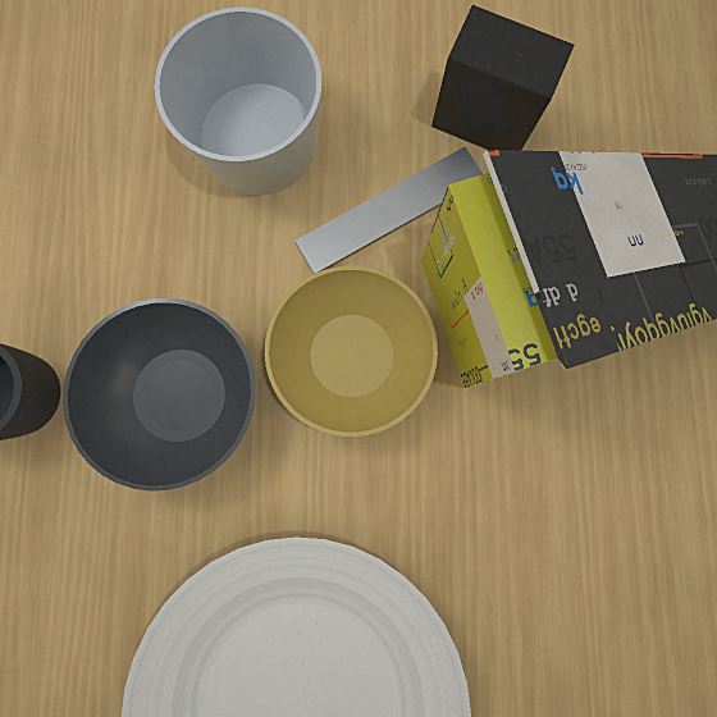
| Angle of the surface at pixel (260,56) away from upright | 8° |
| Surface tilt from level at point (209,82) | 82° |
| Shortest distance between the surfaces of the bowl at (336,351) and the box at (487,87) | 0.124 metres |
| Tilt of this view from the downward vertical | 7° |
